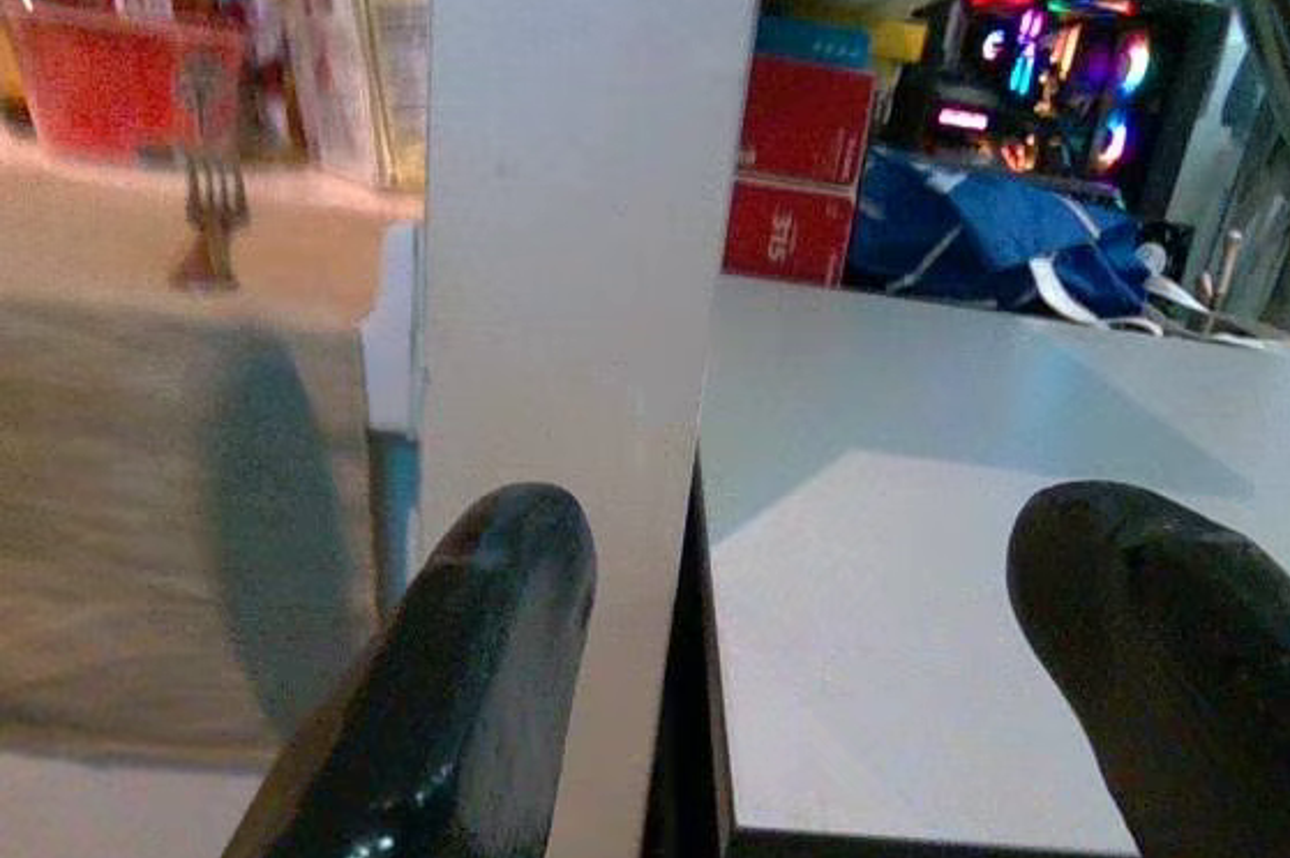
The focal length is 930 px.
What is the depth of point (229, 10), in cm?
62.4
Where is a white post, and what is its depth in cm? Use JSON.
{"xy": [591, 183], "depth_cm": 26.5}
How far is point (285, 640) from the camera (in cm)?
32.3
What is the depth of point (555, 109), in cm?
25.7
